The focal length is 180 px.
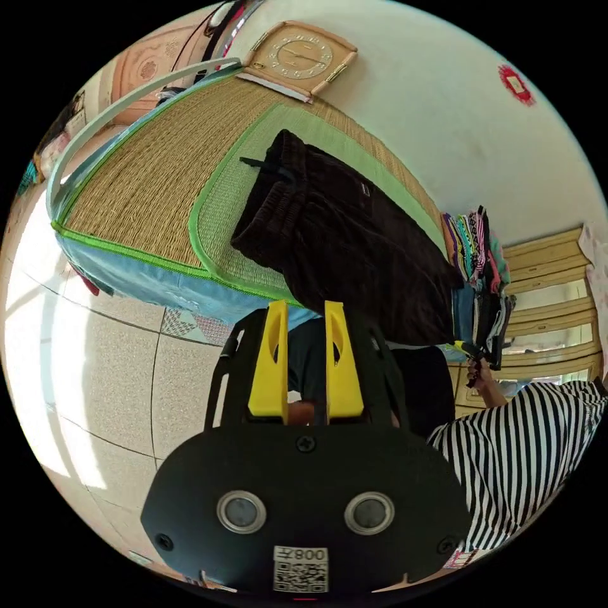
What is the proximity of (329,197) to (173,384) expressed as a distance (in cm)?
97.3

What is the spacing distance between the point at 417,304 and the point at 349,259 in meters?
0.364

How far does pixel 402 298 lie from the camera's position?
1.752 feet

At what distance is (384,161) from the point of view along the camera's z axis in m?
0.696

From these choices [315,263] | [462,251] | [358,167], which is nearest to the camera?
[315,263]

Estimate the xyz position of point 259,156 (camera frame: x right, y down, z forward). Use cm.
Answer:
(-11.9, -38.2, 33.6)

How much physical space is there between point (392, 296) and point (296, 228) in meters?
0.342

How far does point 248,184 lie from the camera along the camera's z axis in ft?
1.048

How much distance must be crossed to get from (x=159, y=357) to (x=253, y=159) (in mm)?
863

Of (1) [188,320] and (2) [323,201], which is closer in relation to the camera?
(2) [323,201]

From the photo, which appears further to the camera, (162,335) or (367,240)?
(162,335)

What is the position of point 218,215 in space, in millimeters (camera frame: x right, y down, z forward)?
(-167, -178, 283)

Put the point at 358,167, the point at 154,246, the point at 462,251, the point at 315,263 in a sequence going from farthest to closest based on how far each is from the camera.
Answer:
1. the point at 462,251
2. the point at 358,167
3. the point at 315,263
4. the point at 154,246

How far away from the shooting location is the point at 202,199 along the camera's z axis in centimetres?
26.6

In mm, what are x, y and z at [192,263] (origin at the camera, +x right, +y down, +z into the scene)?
(-192, -79, 254)

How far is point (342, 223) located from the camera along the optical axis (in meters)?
0.407

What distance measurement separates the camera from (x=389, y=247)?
50.4 centimetres

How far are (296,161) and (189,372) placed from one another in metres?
0.927

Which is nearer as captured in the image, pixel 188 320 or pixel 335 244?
pixel 335 244

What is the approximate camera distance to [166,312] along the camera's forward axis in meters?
0.676

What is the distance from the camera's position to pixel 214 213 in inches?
10.96

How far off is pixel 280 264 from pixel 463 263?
1.403m

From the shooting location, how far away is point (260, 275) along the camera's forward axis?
0.320m
